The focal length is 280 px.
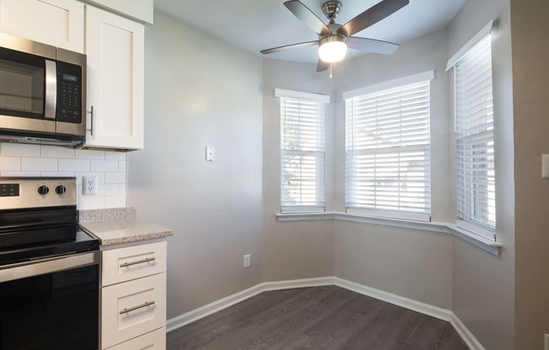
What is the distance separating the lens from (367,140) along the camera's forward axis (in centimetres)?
284

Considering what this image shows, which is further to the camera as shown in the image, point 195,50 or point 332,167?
point 332,167

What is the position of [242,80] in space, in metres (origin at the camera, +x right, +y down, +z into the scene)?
(-0.31, -0.92, 2.69)

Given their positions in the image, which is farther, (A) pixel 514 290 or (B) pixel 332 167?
(B) pixel 332 167

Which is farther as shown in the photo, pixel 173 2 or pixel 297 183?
pixel 297 183

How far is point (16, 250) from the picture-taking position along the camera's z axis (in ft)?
3.58

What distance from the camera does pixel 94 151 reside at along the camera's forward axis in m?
1.80

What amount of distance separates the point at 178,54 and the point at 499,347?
294cm

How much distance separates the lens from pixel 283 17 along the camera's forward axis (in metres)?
2.15

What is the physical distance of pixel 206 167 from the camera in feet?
7.88

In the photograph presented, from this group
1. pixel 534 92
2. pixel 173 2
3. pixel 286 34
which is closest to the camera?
pixel 534 92

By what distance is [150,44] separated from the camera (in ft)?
6.72

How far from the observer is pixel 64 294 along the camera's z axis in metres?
1.17

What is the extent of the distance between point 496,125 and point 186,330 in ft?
8.44

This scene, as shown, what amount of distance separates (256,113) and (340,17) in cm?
113

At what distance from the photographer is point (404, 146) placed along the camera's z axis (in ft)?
8.51

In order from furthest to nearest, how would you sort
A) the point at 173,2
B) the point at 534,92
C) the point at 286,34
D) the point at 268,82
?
the point at 268,82 → the point at 286,34 → the point at 173,2 → the point at 534,92

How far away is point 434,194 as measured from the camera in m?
2.41

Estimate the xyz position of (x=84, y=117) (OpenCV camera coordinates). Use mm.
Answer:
(-1000, -304, 1453)

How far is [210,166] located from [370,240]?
1739 millimetres

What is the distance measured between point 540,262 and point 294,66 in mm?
2518

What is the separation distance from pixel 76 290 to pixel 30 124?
0.80 meters

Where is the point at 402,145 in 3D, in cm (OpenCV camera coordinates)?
(121, -28, 261)
